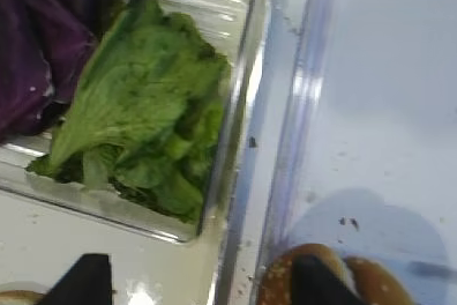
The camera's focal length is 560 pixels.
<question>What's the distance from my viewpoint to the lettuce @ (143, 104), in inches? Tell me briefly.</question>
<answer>Along the camera's viewing axis, the lettuce @ (143, 104) is 10.9 inches out.</answer>
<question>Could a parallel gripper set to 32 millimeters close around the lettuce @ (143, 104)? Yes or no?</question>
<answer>No.</answer>
